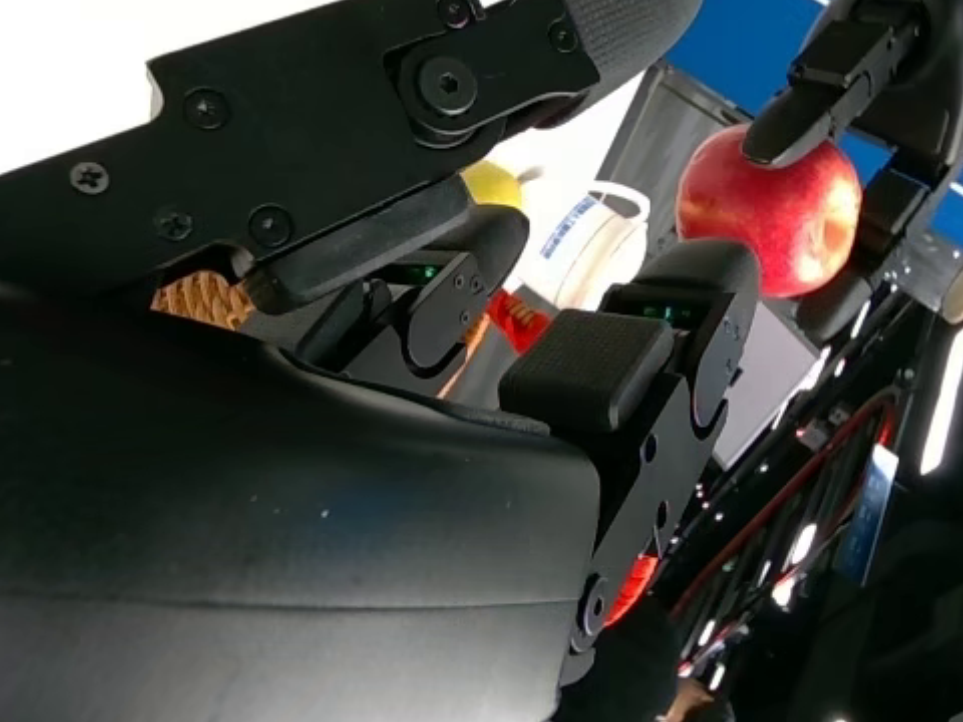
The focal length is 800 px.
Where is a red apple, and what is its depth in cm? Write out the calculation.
Location: (797, 213)
Opposite edges: (679, 197), (855, 230)
Apparent size = √((855 − 679)² + (230 − 197)²) = 179 px
Physical size ≈ 7.5 cm
Distance = focal length × physical size ÷ apparent size = 800 × 7.5 ÷ 179 = 33.5 cm
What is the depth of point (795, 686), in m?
4.096
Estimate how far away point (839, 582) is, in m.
4.322
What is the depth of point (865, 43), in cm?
32.9
